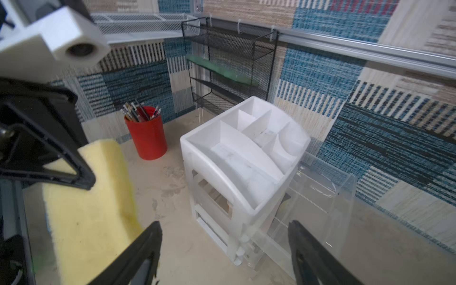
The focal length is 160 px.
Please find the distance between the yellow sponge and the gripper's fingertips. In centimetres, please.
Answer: Approximately 12.8 cm
